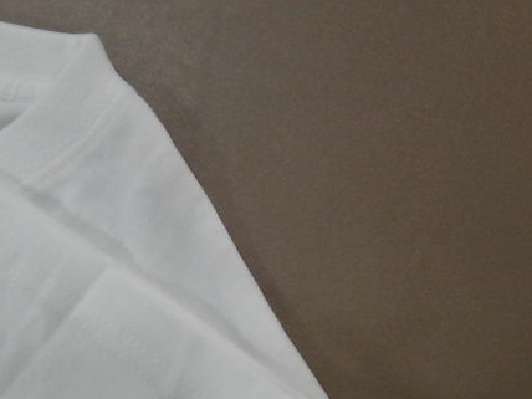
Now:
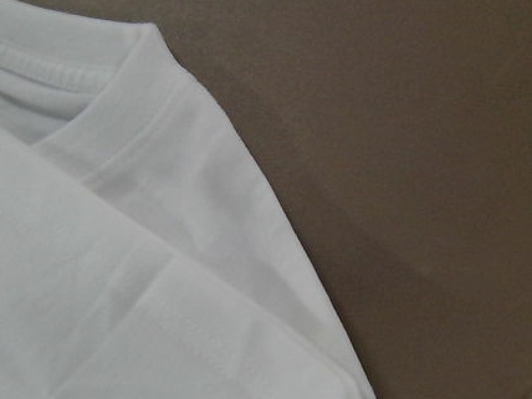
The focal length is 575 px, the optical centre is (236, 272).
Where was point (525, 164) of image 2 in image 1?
out of view
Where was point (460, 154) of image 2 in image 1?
out of view
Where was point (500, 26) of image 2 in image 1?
out of view
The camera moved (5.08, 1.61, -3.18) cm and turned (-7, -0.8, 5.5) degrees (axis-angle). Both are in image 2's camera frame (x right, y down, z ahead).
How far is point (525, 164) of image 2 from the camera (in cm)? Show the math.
Match in image 1: out of view, so can't triangulate
Depth by eye ≈ 19.2 cm
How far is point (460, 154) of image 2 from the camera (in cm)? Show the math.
Match in image 1: out of view, so can't triangulate
Depth by eye ≈ 19.5 cm
